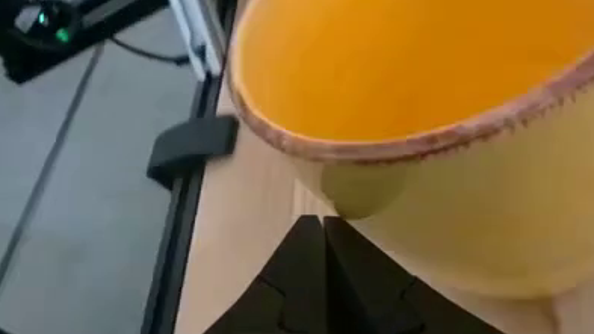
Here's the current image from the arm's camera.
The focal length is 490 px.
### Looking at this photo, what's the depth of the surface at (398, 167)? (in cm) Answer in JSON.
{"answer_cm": 7.4}

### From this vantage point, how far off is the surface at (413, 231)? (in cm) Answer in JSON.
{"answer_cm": 9.2}

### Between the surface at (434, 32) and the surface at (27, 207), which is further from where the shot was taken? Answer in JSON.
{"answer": "surface at (27, 207)"}

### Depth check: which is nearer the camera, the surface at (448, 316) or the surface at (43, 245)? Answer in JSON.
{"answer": "surface at (448, 316)"}

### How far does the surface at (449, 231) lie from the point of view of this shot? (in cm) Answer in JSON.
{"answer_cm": 9.0}

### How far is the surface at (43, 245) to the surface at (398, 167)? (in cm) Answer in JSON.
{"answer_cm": 194.0}

